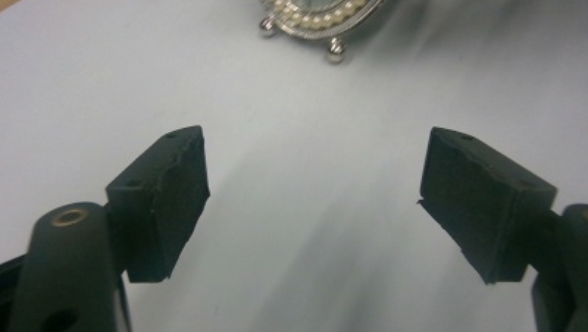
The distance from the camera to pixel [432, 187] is 10.1cm.
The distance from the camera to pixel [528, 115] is 16.1cm.
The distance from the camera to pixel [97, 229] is 6.7cm.
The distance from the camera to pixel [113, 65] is 23.1cm.
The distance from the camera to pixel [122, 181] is 7.4cm.
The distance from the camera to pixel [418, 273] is 12.6cm.
